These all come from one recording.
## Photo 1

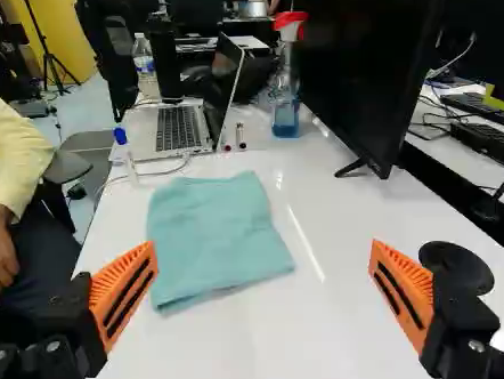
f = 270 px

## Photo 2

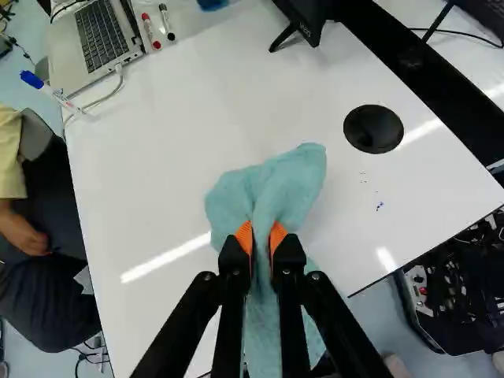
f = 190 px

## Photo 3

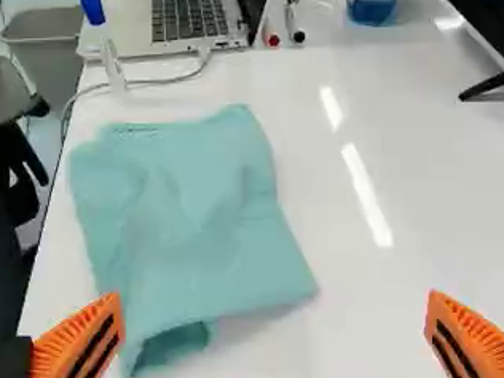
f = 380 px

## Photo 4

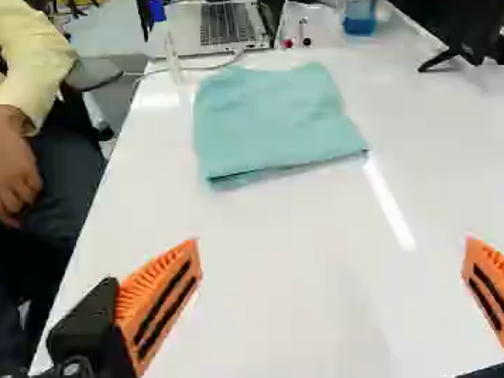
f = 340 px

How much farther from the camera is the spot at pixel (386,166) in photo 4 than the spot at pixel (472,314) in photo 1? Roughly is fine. 24 centimetres.
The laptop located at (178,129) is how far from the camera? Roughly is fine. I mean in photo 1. Roughly 69 centimetres.
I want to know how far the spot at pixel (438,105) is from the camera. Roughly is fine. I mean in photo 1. Roughly 82 centimetres.
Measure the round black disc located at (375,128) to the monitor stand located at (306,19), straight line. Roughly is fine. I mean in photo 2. Roughly 20 centimetres.
